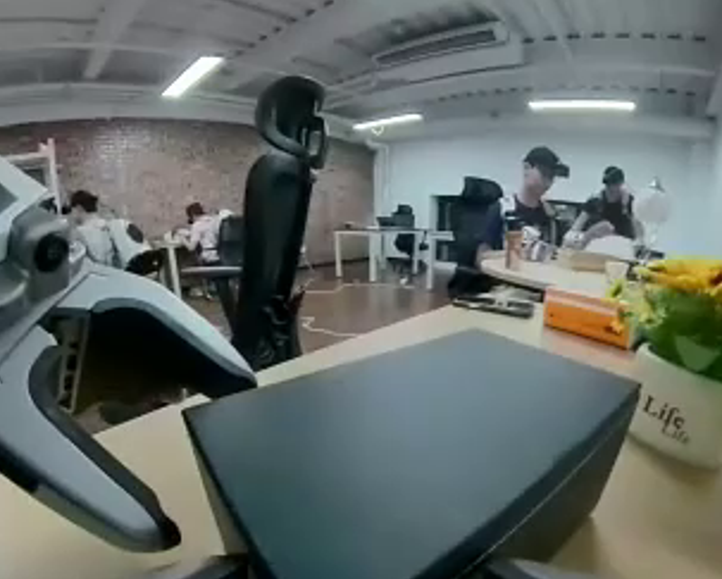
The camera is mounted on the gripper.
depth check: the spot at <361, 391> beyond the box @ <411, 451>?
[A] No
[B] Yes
[B]
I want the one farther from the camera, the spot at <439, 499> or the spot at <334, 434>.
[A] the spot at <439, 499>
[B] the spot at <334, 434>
[B]
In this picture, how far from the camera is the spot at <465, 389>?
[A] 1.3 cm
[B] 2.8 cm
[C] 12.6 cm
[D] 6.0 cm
[C]
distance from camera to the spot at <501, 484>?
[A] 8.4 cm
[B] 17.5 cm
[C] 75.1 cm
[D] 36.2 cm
[A]
